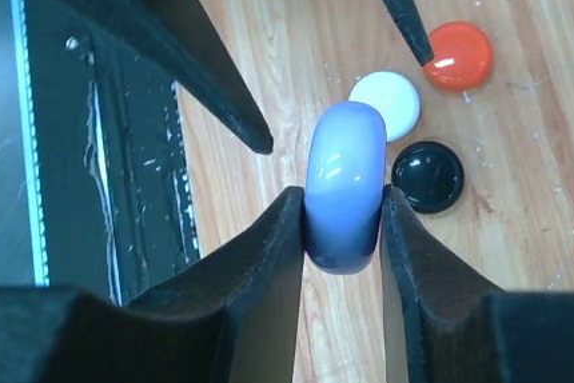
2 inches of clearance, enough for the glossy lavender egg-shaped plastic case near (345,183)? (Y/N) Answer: Y
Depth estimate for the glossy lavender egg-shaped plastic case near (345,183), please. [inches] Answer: Maybe 5.0 inches.
